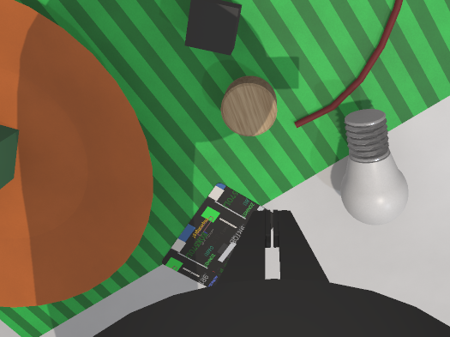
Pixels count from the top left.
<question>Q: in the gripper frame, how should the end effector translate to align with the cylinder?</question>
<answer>left 0.5 in, then up 0.3 in</answer>
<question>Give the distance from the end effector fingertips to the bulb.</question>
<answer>4.7 in</answer>
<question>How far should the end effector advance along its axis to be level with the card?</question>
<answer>5.4 in</answer>
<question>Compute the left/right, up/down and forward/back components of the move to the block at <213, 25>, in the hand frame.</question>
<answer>left 1.2 in, then up 2.2 in, then forward 4.2 in</answer>
